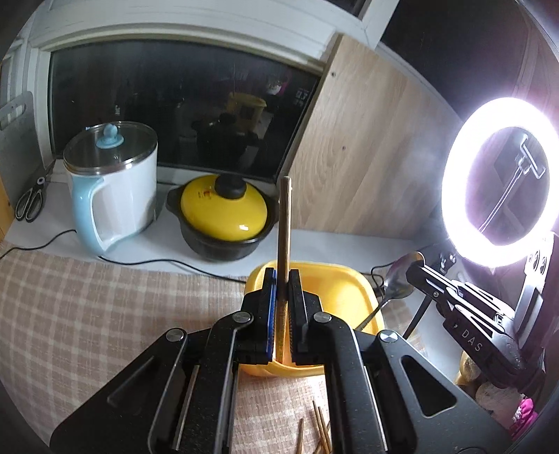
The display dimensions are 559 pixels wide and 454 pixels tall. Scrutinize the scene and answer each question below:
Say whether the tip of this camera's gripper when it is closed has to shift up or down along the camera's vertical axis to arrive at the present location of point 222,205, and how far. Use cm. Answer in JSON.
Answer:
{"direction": "up", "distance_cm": 5.8}

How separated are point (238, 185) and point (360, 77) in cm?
28.9

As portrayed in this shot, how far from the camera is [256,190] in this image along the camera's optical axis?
397 millimetres

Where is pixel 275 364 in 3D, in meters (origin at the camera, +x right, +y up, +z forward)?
(-0.004, -0.109, 0.138)

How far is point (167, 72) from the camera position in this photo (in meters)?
0.30

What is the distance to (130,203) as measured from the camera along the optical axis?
0.856 ft

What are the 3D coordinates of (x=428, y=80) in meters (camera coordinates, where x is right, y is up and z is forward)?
(0.392, 0.372, 0.375)

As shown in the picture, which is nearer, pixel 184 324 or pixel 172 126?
pixel 184 324

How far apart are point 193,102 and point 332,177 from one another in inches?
12.75

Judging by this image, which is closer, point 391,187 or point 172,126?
point 172,126

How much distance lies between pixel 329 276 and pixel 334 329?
176 millimetres

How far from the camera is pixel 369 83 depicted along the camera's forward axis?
0.31 m

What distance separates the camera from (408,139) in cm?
40.5

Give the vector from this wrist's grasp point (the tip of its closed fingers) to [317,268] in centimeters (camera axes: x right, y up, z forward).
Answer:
(4.0, -1.7, 10.0)

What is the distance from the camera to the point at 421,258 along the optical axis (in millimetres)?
168

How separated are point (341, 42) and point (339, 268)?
0.35 m

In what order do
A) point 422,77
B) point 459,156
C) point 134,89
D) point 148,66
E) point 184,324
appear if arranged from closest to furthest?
1. point 459,156
2. point 184,324
3. point 148,66
4. point 134,89
5. point 422,77

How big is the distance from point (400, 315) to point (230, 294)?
371 mm

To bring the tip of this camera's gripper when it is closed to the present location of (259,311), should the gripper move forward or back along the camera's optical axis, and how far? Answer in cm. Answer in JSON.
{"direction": "back", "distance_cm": 4.6}

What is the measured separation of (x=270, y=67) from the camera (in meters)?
0.34

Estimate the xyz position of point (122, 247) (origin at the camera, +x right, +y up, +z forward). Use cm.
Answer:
(-26.3, -4.4, 28.8)

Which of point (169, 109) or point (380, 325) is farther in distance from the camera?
point (169, 109)

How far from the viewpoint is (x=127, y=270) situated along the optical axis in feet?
0.87

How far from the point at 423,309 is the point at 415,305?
0.17 m

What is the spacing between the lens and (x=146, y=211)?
31.1cm

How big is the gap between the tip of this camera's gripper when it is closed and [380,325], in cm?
15.1

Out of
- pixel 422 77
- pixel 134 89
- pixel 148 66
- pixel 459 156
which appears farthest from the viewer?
pixel 422 77
